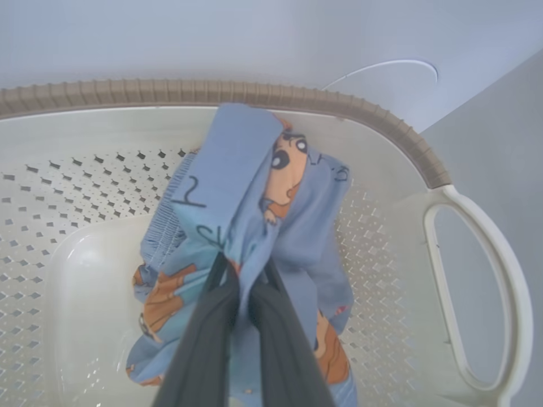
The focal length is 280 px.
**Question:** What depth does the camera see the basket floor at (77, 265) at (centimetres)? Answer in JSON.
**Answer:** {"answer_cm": 21.7}

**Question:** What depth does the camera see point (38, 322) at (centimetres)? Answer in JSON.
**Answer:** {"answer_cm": 18.2}

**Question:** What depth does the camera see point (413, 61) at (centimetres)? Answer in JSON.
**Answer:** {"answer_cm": 20.1}

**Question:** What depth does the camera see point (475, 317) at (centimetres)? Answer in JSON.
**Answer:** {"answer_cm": 28.4}

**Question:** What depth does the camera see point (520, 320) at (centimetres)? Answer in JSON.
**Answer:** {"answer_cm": 12.6}

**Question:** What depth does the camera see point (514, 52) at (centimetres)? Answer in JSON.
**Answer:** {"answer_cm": 20.9}

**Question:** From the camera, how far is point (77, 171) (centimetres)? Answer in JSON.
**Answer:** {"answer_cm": 18.4}

